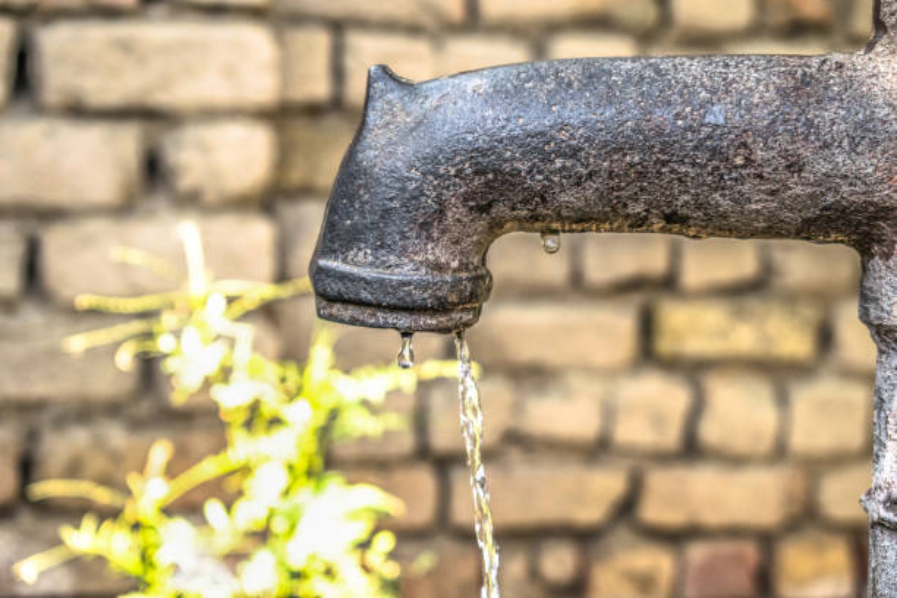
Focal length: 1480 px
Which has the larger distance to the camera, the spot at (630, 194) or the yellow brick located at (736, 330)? The yellow brick located at (736, 330).
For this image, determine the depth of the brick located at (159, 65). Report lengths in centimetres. 151 centimetres.
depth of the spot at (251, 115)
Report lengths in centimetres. 155 centimetres.
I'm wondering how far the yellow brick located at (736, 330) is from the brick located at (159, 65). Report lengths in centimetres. 71 centimetres.
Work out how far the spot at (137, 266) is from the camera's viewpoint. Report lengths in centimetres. 152 centimetres.
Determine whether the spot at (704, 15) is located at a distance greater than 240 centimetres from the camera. No.
